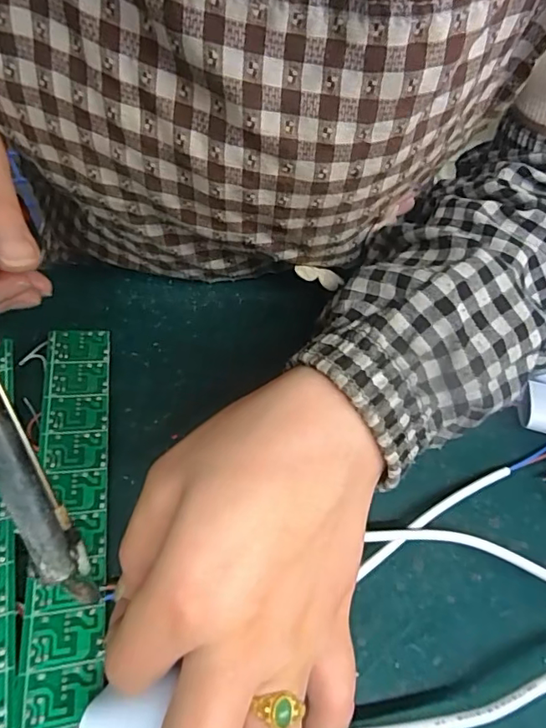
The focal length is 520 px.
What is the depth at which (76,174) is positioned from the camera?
0.218 meters

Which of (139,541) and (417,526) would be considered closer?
(139,541)

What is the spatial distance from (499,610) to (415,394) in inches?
4.76

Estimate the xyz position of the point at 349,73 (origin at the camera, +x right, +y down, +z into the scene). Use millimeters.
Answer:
(26, -99, 167)

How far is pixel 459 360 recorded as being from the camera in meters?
0.194

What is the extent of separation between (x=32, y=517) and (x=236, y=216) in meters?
0.139

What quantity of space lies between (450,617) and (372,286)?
0.152m

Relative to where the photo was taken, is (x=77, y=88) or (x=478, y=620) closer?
(x=77, y=88)

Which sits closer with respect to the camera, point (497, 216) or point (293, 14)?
point (293, 14)

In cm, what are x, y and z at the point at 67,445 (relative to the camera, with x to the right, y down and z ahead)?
(-9.7, 3.7, 25.7)

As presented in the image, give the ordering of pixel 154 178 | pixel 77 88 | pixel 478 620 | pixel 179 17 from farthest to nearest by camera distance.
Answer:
pixel 478 620 → pixel 154 178 → pixel 77 88 → pixel 179 17

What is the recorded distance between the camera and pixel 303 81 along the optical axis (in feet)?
0.563

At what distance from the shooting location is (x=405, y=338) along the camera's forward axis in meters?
0.195

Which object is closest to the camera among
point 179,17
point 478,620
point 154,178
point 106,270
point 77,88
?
point 179,17

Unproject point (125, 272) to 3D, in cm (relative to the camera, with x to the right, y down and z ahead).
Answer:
(-8.9, -5.8, 31.8)

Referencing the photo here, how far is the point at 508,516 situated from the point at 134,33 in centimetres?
26.6

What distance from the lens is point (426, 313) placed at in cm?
19.2

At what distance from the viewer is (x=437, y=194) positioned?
282 mm

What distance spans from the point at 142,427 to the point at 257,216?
128mm

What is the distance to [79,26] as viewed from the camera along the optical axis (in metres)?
0.169

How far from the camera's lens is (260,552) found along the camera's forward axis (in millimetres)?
171

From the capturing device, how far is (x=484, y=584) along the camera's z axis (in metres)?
0.248

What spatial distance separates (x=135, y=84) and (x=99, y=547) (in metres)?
0.191
